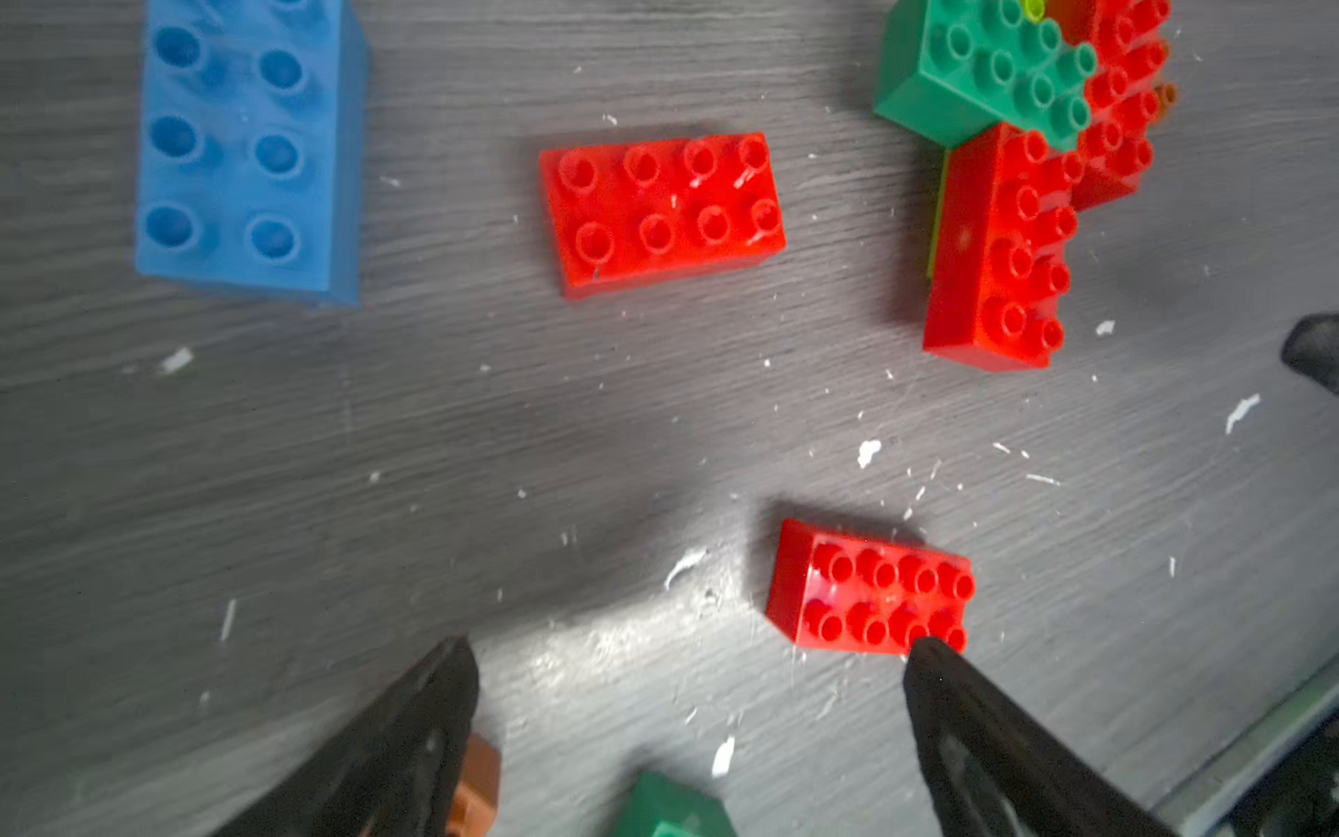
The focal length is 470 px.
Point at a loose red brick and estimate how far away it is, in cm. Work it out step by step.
Location: (868, 593)
Endpoints: (771, 579), (965, 612)
Size in pixels = √((965 - 771)² + (612 - 579)²) = 197 px
Physical size ≈ 6.4 cm
Distance from the camera = focal length × physical size / size in pixels = 470 × 6.4 / 197 = 15.3 cm
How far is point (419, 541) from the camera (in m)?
0.120
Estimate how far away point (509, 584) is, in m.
0.128
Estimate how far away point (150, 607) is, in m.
0.103
